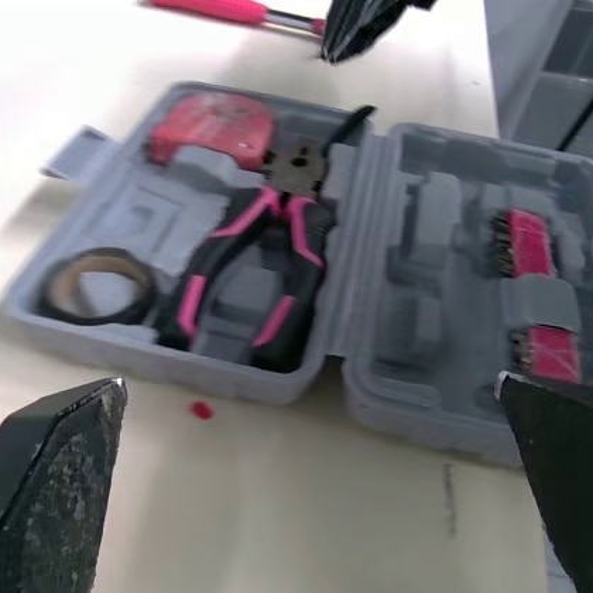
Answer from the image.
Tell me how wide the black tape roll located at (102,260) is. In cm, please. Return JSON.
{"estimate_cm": 4.3}
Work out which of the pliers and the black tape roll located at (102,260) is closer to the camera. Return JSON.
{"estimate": "black tape roll"}
